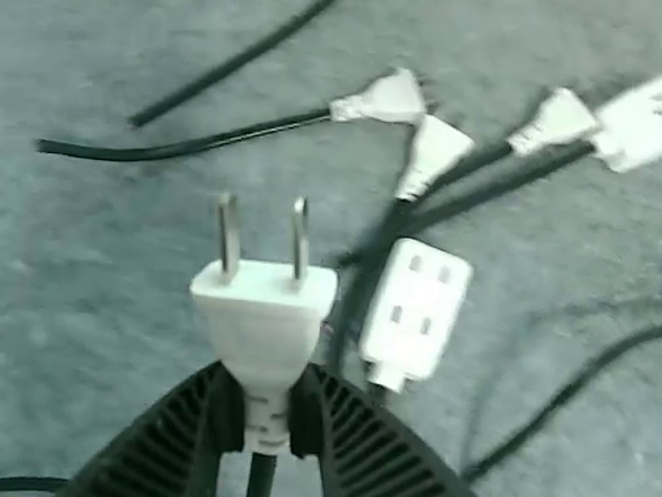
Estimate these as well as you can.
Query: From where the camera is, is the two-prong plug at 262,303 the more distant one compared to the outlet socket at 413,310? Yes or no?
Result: no
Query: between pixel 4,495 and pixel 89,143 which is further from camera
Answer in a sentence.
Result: Seen from the camera, of pixel 4,495 and pixel 89,143 the further one is pixel 89,143.
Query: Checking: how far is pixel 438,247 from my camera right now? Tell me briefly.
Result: Measured from the camera, pixel 438,247 is 254 millimeters away.
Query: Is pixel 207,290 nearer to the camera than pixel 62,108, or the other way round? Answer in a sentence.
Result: Out of pixel 62,108 and pixel 207,290, closest to the camera is pixel 207,290.
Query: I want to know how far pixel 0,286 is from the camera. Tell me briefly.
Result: Pixel 0,286 sits 228 millimeters from the camera.
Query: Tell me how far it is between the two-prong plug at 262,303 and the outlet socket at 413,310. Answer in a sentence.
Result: The straight-line distance between the two-prong plug at 262,303 and the outlet socket at 413,310 is 134 millimeters.
